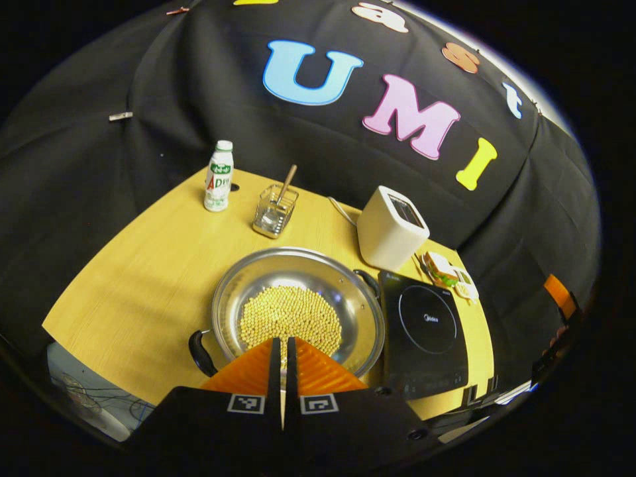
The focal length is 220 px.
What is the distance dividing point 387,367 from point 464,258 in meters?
1.089

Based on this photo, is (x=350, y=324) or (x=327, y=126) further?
(x=327, y=126)

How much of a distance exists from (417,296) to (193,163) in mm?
932

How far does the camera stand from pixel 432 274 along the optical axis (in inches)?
23.46

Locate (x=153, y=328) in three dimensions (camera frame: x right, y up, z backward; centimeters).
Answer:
(-24.8, -16.1, -23.0)

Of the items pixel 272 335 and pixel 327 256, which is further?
pixel 327 256

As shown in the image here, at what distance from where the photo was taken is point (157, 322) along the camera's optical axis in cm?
24.0

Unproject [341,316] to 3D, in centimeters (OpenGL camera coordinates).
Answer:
(4.7, -16.1, -37.0)

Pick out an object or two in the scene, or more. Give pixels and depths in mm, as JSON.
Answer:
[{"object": "counter", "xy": [158, 291], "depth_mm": 281}, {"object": "cooktop", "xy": [426, 334], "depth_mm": 349}]

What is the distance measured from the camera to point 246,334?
0.291 metres

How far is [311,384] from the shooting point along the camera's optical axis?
0.081 m

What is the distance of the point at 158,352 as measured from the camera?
205 mm

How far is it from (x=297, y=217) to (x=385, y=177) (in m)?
0.457

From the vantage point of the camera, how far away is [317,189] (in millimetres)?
886

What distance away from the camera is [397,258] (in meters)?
0.538

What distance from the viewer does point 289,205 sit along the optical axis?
1.707 ft

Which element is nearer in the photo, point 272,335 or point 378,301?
point 272,335

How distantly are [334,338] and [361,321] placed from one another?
0.187ft
